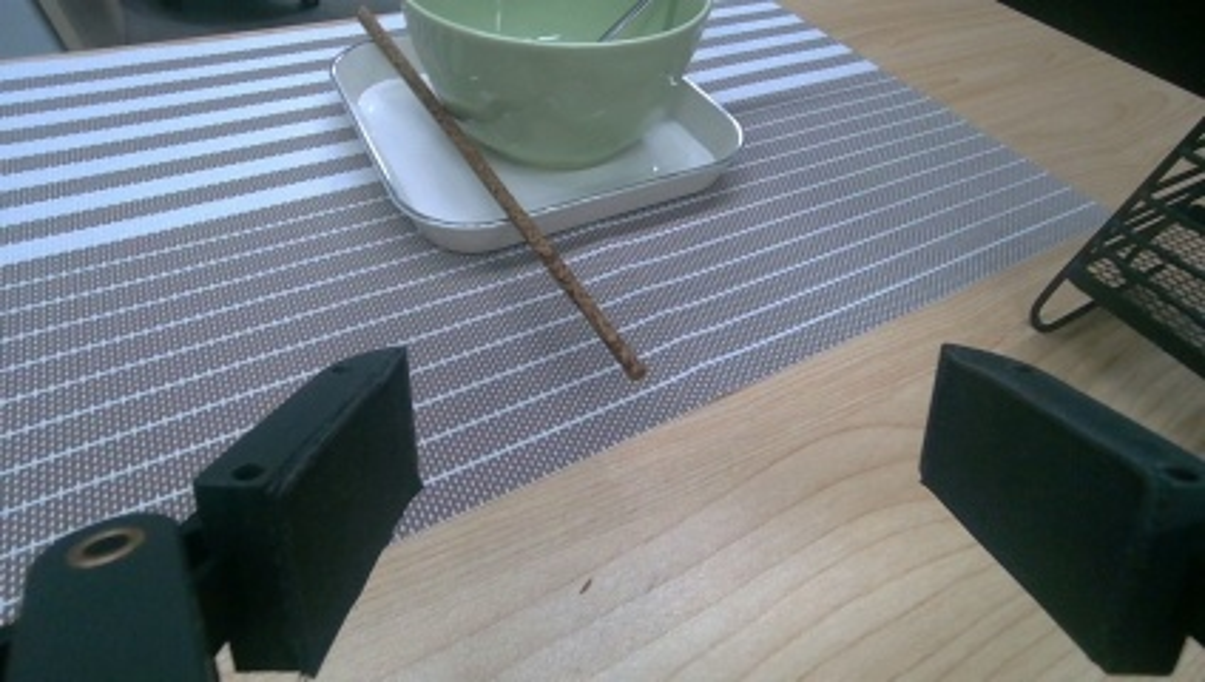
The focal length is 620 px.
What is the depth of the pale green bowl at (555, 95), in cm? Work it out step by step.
Actual size ≈ 9.3 cm
Opposite edges: (433, 83), (677, 83)
Size in pixels = 677 - 433 = 244 px
Depth = focal length × actual size / size in pixels = 620 × 9.3 / 244 = 23.6 cm
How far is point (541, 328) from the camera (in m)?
0.209
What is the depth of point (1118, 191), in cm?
29.7
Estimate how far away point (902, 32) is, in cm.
40.0
